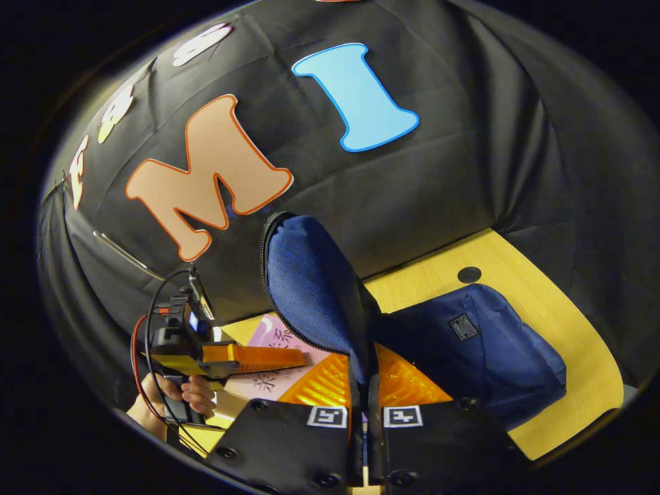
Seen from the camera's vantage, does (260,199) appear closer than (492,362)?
No

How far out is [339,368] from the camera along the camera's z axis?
0.333 feet

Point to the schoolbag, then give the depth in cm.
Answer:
(476, 344), 22.3 cm

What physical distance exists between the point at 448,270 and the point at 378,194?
25.3 centimetres

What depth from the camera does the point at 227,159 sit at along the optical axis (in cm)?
37.6

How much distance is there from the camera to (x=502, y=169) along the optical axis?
0.362 m

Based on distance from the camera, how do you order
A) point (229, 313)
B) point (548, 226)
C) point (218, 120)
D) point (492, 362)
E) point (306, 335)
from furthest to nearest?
point (229, 313), point (548, 226), point (218, 120), point (492, 362), point (306, 335)

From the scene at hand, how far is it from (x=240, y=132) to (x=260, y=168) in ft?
0.328

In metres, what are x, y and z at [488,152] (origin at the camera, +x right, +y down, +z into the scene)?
(0.338, -0.247, 0.351)

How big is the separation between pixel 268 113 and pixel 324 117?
0.110 m

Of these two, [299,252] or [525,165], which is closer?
[299,252]

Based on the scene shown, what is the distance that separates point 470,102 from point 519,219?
1.237 ft

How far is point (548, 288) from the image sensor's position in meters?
0.246

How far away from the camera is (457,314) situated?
280mm

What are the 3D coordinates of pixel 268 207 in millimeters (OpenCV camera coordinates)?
(-130, -94, 440)

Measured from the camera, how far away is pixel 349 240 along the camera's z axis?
48.7 cm

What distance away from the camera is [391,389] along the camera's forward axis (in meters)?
0.081

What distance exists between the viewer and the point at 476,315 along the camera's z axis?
260mm

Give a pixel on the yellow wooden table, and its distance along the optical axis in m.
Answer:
(545, 302), 0.232 m
